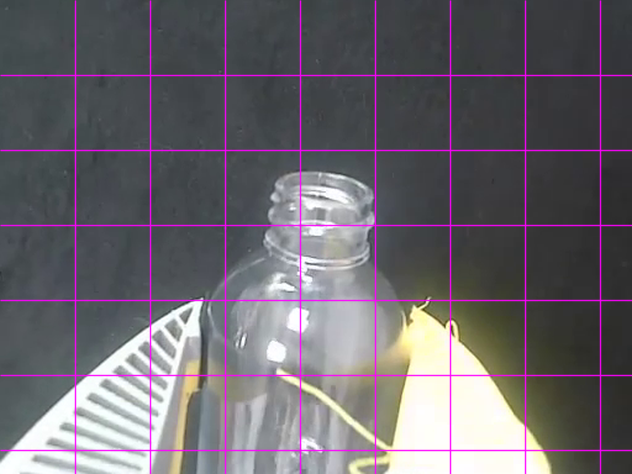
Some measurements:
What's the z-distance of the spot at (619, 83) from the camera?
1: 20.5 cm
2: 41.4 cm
1
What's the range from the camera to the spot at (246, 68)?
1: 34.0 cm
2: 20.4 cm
2
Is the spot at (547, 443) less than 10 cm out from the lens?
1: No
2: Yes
1
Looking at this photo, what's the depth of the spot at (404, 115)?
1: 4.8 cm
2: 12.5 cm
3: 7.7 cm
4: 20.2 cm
4
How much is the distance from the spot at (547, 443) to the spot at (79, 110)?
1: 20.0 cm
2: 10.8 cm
1
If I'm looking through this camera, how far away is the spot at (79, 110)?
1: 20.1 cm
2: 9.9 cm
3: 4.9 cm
1
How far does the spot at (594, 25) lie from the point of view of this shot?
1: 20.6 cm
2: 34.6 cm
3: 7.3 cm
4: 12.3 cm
1
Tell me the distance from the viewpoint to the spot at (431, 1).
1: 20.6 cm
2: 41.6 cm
1
